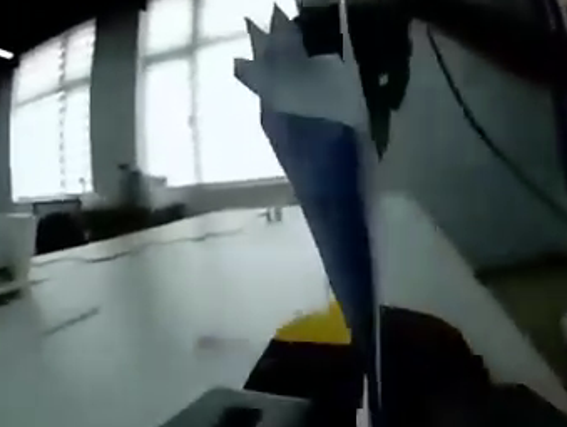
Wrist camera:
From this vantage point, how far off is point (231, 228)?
The depth at point (231, 228) is 136 cm.
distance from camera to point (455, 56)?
Looking through the camera, point (455, 56) is about 203 cm away.
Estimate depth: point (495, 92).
From the lens, point (495, 92) is about 196 cm away.
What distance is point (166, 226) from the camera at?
The photo places point (166, 226) at a depth of 156 cm.
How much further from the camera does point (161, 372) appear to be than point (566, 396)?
Measured from the camera, point (161, 372) sits behind point (566, 396) by 16 cm.
